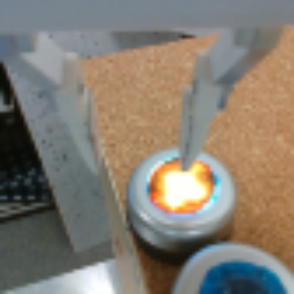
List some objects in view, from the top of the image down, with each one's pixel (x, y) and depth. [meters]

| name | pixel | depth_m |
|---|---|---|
| round silver tin | [166, 232] | 0.206 |
| round silver tin | [194, 271] | 0.185 |

